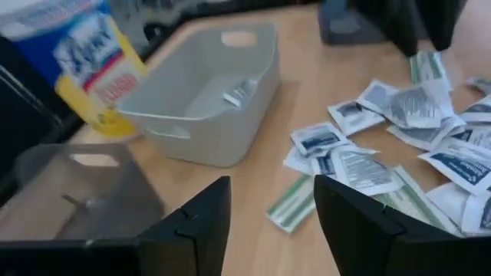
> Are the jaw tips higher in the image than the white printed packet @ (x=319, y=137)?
No.
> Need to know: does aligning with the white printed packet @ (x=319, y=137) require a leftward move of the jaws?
no
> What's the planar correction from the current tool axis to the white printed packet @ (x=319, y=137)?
6.7 centimeters right / 3.3 centimeters down.
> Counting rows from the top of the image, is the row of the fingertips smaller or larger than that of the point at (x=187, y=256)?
Smaller.
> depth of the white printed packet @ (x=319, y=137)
Roughly 26.7 centimeters.
